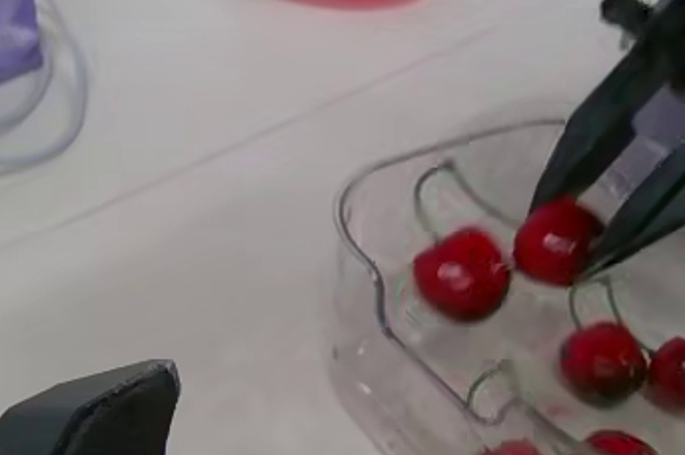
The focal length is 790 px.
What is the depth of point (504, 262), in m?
0.322
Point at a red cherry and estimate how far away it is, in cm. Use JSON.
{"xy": [460, 272], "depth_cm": 31.2}
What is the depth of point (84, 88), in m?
0.425
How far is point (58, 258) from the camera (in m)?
0.319
